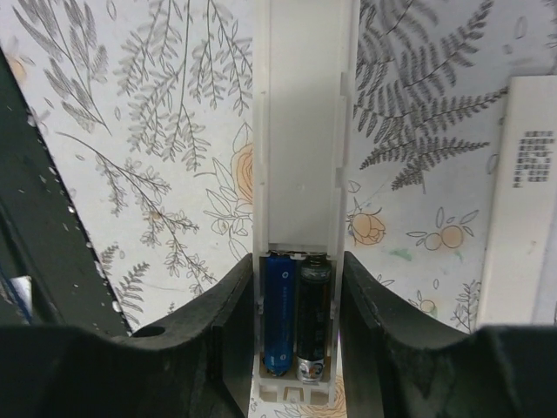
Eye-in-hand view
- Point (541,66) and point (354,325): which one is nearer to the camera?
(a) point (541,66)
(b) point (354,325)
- (b)
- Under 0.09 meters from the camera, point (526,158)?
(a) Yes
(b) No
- (b)
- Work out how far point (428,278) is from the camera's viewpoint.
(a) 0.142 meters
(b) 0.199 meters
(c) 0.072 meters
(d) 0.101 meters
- (b)
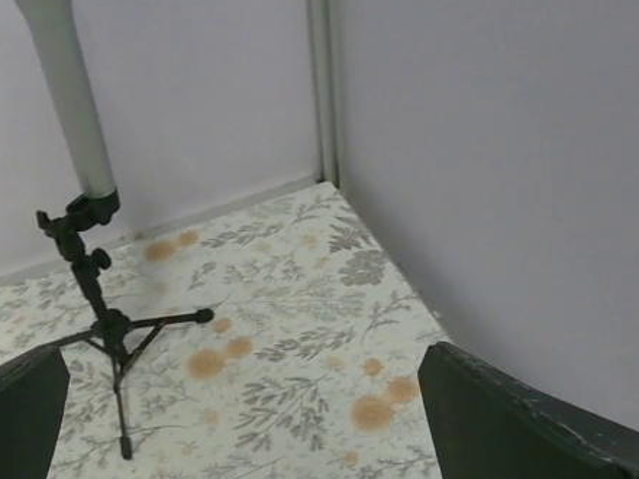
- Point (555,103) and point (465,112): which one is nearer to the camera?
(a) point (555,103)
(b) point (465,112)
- (a)
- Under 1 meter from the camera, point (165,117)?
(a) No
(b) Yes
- (b)
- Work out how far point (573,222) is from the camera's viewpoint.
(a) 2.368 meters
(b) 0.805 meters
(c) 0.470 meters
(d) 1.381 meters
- (c)
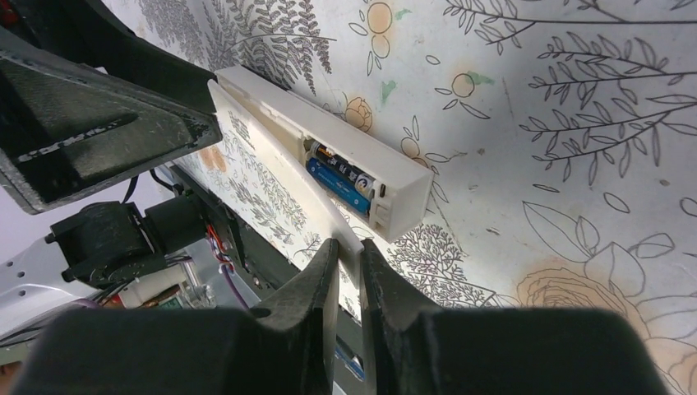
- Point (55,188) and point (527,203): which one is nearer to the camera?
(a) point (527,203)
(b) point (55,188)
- (a)
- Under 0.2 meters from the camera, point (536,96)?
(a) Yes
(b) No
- (a)
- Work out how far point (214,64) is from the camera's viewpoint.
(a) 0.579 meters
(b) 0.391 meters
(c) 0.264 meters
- (c)
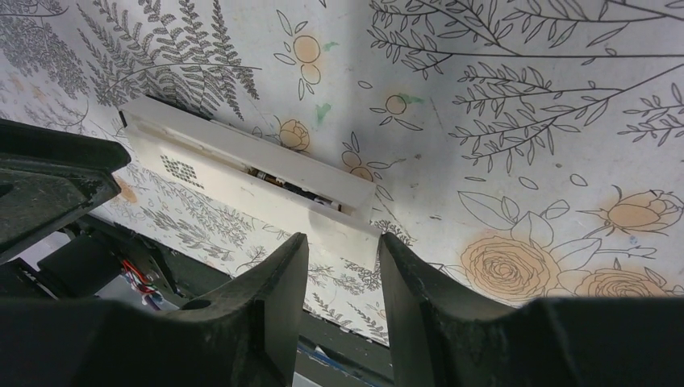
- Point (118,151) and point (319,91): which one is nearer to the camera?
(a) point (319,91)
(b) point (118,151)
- (a)
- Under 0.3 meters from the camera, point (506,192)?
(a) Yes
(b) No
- (a)
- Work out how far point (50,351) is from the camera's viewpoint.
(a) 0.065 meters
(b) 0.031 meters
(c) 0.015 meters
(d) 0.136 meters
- (b)
